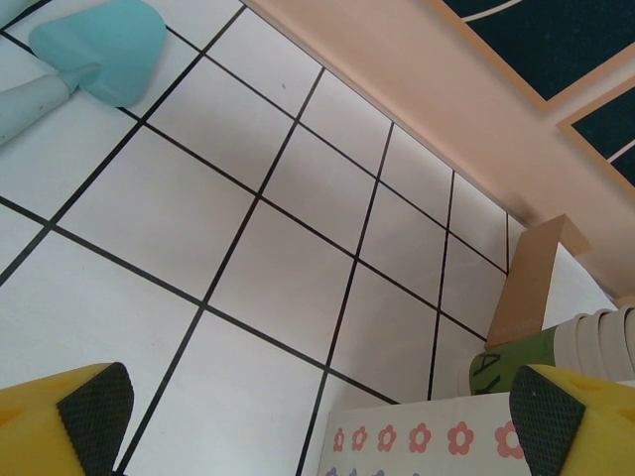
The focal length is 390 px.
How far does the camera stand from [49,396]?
0.244 ft

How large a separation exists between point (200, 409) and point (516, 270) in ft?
1.231

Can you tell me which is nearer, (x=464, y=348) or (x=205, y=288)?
(x=205, y=288)

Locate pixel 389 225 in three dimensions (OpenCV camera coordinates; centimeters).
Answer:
(7.1, -1.4, 38.0)

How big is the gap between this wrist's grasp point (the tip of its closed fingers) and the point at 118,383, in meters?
0.047

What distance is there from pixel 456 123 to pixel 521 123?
7.2 cm

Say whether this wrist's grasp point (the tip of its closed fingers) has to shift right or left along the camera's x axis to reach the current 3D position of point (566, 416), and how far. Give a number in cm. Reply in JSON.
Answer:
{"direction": "right", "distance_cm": 4.7}

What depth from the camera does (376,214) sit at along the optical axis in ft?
1.233

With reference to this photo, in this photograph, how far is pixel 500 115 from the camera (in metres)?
0.454

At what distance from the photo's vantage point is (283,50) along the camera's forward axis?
1.312ft

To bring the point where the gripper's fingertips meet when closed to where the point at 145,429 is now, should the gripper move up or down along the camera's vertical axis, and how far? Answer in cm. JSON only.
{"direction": "down", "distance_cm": 6.8}

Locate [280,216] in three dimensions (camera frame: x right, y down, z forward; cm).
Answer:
(-2.8, -1.9, 31.5)

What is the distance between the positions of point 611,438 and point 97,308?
0.232 m

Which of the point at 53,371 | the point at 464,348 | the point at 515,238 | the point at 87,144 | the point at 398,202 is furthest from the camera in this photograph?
the point at 515,238

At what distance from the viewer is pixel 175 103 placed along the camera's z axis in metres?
0.304

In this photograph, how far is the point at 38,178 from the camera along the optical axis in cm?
23.0

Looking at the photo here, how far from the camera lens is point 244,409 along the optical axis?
0.792 feet

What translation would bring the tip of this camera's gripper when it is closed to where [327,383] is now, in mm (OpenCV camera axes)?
(7, 67, 185)

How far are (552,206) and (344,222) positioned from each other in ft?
1.147

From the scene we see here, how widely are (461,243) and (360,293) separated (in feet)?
0.547

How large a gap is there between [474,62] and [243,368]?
1.264ft

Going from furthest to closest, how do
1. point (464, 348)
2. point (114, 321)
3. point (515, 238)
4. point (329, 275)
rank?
point (515, 238) > point (464, 348) > point (329, 275) > point (114, 321)

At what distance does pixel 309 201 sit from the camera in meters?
0.337

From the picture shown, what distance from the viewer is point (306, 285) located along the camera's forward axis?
0.302 m

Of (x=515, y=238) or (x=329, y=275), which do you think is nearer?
(x=329, y=275)

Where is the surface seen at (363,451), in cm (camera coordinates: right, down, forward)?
(2.7, 11.9, 21.9)

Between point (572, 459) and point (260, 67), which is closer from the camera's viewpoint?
point (572, 459)
